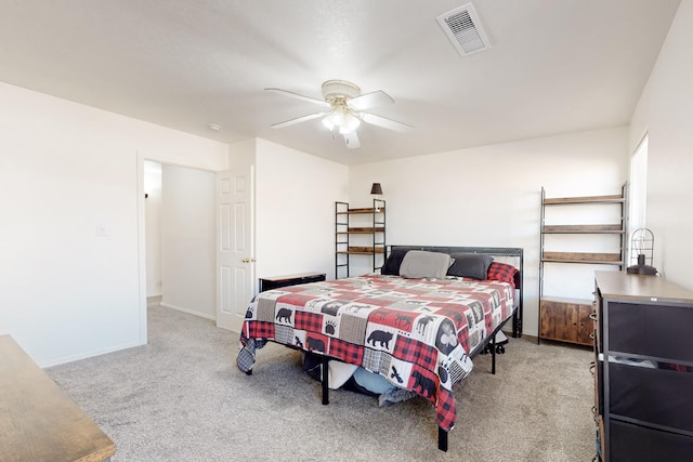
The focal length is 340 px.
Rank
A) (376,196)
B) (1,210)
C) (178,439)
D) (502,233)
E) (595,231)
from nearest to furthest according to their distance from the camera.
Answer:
(178,439), (1,210), (595,231), (502,233), (376,196)

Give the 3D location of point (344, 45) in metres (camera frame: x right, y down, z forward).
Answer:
(-0.01, -1.21, 2.20)

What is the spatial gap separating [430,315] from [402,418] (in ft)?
2.45

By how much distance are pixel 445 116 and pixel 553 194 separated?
183cm

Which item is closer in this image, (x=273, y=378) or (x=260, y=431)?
(x=260, y=431)

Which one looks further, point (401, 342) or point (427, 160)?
point (427, 160)

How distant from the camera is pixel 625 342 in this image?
135 cm

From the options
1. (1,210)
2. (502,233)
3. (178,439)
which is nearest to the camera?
(178,439)

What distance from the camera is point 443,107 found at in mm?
3244

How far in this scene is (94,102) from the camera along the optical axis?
3.24 m

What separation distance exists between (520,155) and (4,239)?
18.1 ft

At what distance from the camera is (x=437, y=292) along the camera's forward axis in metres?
3.19

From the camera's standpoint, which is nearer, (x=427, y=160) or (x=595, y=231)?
(x=595, y=231)

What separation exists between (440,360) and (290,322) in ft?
4.06

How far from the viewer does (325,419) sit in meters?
2.31

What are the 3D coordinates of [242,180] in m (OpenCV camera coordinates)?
(-1.32, -0.64, 4.25)

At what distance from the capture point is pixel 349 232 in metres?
5.64

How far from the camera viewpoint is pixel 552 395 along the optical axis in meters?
2.64

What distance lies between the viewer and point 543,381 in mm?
2896

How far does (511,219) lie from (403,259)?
1514 mm

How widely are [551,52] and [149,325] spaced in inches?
210

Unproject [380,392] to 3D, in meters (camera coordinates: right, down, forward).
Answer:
(0.26, 1.21, 2.52)

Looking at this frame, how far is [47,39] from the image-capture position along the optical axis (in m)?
2.17
